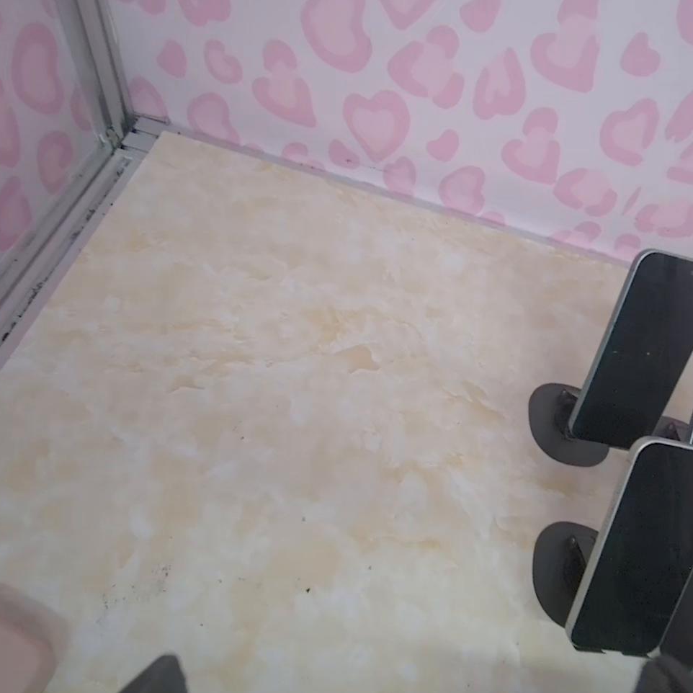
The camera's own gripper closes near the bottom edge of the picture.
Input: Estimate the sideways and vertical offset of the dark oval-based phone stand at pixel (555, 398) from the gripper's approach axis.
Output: right 14.7cm; down 11.5cm
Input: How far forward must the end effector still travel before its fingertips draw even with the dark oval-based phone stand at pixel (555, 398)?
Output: approx. 36.3cm
